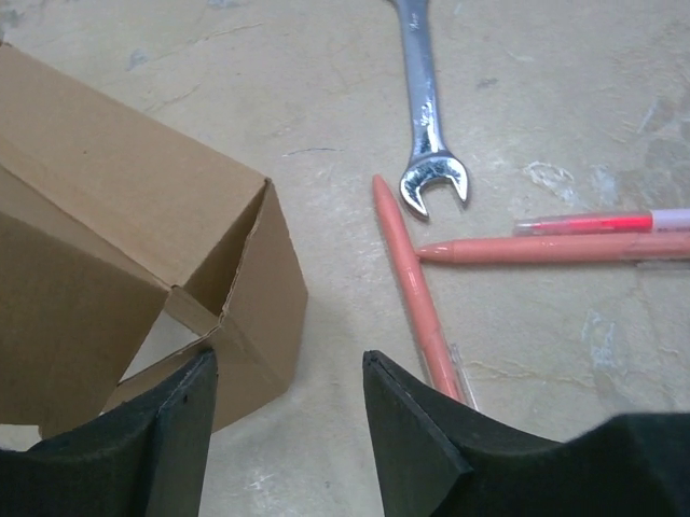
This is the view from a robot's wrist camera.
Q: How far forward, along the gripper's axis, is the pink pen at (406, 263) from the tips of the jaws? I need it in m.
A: 0.068 m.
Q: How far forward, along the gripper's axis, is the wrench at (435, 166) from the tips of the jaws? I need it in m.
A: 0.112 m.
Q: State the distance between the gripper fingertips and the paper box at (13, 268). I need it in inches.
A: The paper box at (13, 268) is 3.1 in away.
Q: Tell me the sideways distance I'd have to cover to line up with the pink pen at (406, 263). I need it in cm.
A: Probably 5.4 cm right.
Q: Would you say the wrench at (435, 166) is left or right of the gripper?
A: That's right.
